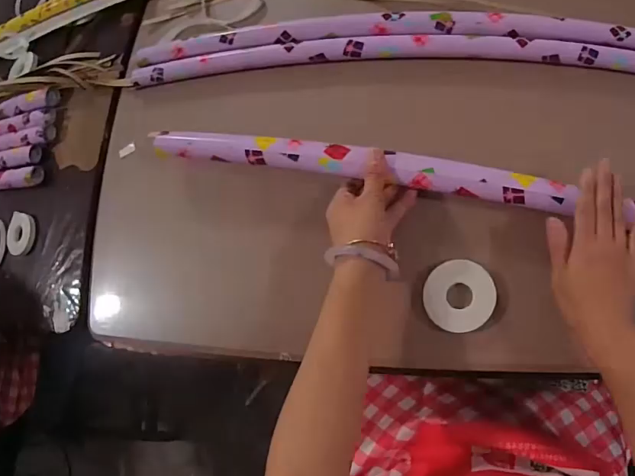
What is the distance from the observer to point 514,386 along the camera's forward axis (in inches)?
19.75

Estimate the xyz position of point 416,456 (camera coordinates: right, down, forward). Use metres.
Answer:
(0.108, 0.247, 0.482)

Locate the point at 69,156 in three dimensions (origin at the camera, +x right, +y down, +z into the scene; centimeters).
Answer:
(-37.3, -12.8, 62.4)

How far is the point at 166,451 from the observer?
1349 mm

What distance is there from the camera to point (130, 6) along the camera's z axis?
654 millimetres

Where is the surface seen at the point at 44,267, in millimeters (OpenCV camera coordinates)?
(-410, 32, 612)

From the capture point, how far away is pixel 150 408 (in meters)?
1.259

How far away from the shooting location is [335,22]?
0.509 meters

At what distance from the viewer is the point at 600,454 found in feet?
1.375

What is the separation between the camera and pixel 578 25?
43.2cm

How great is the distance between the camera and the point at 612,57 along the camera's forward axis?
417mm

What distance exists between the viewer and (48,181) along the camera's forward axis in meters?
0.630
